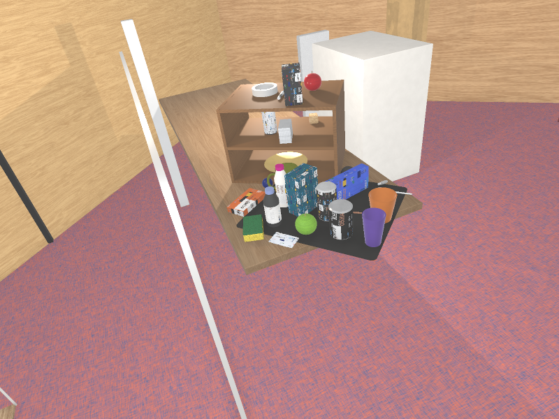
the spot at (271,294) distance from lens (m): 2.17
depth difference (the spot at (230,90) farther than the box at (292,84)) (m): 1.33
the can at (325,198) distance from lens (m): 1.21
